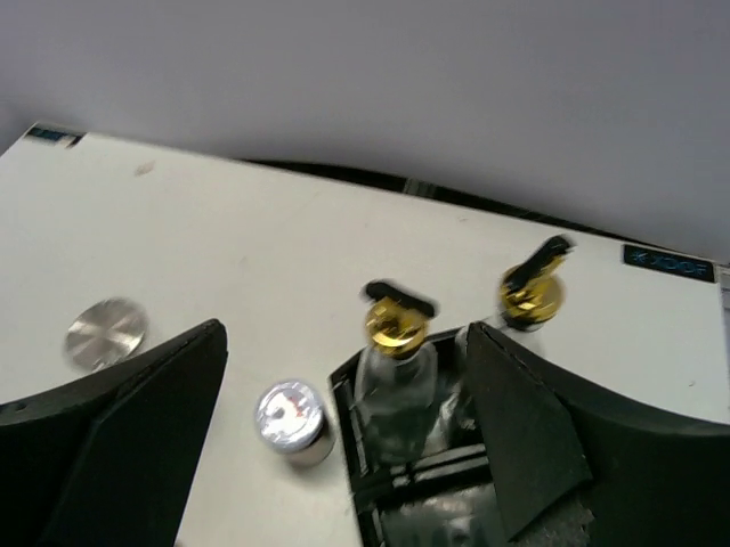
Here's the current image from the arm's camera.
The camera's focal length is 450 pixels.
depth of pixel x=501, y=179
(A) 61 centimeters (B) 132 centimeters
(A)
What's the depth of pixel x=152, y=313 in this frame?
(A) 57 centimeters (B) 89 centimeters
(A)
The tray at pixel x=394, y=514 closer than 22 centimeters to the lens?
(A) No (B) Yes
(A)
What is the true 3D distance from the tray at pixel x=394, y=514 to pixel x=621, y=262?
(A) 89 centimeters (B) 193 centimeters (C) 42 centimeters (D) 19 centimeters
(C)
